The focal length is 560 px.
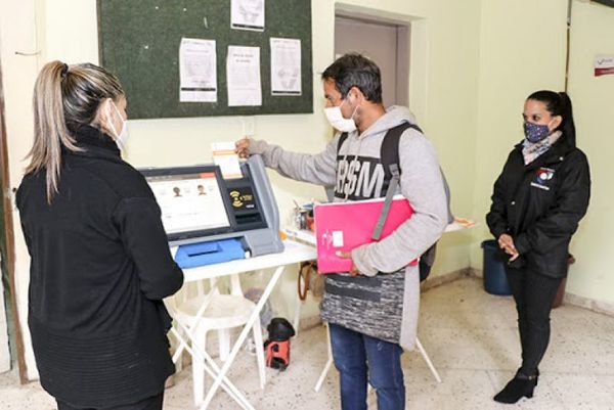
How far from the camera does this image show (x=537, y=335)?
2.47m

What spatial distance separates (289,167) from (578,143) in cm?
241

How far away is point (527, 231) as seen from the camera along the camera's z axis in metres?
2.46

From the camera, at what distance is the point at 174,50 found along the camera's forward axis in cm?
257

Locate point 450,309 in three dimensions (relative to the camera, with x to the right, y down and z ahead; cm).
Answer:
(97, 70, 377)

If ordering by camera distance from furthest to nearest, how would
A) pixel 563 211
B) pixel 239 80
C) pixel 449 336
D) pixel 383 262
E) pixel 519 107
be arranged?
pixel 519 107 → pixel 449 336 → pixel 239 80 → pixel 563 211 → pixel 383 262

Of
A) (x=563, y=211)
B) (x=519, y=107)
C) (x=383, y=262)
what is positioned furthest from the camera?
(x=519, y=107)

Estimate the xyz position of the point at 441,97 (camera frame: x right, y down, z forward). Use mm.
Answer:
(961, -767, 4008)

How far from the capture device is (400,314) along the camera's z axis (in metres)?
1.77

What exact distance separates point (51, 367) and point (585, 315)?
341 centimetres

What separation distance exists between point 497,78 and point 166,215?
318 cm

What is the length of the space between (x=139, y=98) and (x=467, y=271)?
3.03 metres

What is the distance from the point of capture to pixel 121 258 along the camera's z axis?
1263mm

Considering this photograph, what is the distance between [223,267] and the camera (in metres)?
1.74

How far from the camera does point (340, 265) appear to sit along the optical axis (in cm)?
181

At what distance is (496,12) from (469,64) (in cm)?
41

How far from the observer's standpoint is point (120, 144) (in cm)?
141

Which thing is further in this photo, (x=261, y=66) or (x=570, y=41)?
(x=570, y=41)

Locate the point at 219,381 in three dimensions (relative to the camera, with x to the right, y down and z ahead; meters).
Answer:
(-0.34, 0.70, 2.21)

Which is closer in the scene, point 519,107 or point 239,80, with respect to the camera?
point 239,80

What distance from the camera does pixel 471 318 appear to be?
3623mm

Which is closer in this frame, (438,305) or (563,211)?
(563,211)

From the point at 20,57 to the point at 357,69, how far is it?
1558mm
